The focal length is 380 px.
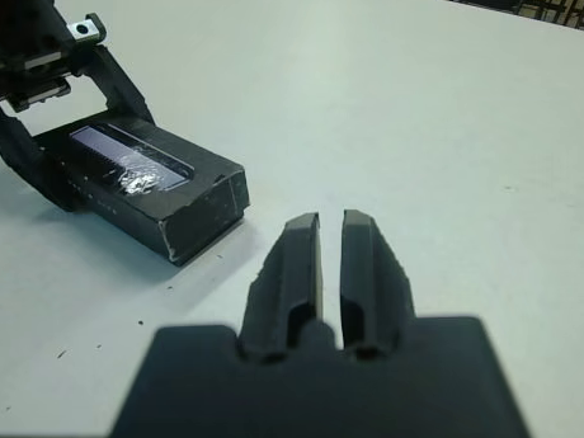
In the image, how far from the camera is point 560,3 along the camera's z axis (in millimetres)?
1819

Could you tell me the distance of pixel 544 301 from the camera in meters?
0.17

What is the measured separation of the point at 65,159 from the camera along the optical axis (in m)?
0.21

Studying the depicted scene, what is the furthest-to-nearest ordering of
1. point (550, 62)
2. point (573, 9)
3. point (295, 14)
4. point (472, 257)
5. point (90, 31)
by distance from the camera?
point (573, 9) → point (295, 14) → point (550, 62) → point (90, 31) → point (472, 257)

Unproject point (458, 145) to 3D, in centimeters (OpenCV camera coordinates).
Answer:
(12.4, -5.5, 27.2)

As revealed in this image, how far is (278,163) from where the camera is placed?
0.844ft

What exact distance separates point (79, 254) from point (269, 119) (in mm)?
164

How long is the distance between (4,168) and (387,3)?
49.7 cm

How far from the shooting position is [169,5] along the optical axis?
0.51 m

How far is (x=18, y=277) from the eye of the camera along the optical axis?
0.19m

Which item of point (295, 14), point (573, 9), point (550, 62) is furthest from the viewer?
point (573, 9)

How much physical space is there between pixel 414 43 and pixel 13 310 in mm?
428

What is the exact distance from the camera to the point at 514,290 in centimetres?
17.6

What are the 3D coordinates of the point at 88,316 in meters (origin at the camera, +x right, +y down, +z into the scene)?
(-0.089, 0.043, 0.174)

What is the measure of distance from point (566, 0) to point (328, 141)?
2.34 meters

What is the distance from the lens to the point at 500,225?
0.21 meters

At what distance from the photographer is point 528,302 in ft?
0.56

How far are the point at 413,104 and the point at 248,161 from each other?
0.16 metres

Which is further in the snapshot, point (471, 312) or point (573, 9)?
point (573, 9)

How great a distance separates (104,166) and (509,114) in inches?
11.83

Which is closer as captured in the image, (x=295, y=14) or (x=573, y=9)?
(x=295, y=14)

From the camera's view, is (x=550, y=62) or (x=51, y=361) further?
(x=550, y=62)

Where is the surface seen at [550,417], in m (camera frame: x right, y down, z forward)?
(0.100, 0.077, 0.133)
